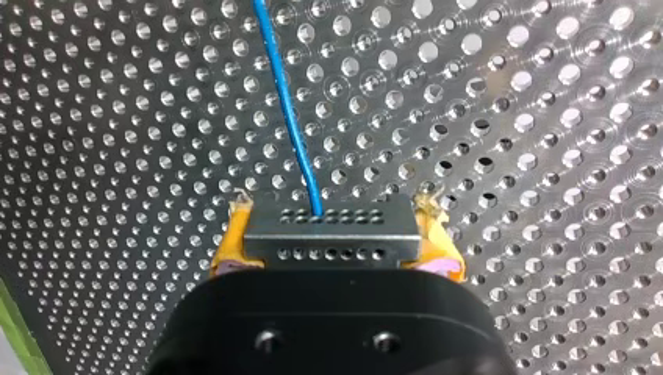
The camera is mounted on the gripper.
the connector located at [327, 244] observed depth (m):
0.11
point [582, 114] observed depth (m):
0.21
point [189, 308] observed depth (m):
0.08
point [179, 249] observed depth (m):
0.34
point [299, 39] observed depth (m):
0.24
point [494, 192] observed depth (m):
0.24
